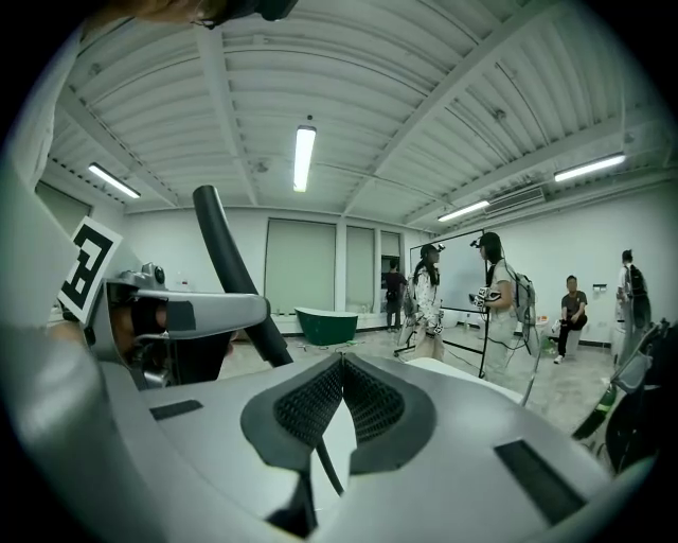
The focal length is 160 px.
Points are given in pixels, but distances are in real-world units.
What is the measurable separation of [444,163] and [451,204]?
4.106 ft

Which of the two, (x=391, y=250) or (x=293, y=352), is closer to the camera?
(x=293, y=352)

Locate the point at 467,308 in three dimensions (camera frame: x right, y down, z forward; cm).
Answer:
(175.6, 51.9, 184.1)

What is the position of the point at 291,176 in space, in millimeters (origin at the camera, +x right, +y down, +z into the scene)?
(-1017, -1966, 2994)

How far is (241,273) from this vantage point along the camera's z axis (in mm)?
138

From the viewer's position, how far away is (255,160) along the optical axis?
2446 millimetres

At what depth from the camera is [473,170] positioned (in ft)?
7.581

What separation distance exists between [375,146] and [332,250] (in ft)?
8.885

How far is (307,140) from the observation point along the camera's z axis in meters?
1.760

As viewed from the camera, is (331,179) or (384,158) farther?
(331,179)

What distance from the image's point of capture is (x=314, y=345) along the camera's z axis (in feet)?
10.606

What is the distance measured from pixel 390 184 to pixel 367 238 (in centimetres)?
189.3

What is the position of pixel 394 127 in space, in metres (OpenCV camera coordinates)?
(0.796, -2.103, 1.827)

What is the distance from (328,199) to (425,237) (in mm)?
3479

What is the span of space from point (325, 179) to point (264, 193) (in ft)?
5.322

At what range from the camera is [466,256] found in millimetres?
1926

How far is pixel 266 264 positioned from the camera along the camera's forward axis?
3857 mm

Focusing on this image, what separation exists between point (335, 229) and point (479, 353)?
4.420 m

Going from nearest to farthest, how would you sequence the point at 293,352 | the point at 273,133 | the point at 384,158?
the point at 273,133, the point at 384,158, the point at 293,352

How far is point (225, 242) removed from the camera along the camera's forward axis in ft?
0.438

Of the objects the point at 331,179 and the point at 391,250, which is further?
the point at 391,250

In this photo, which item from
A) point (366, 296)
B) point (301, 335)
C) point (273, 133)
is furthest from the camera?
point (366, 296)

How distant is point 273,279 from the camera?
387.7 centimetres
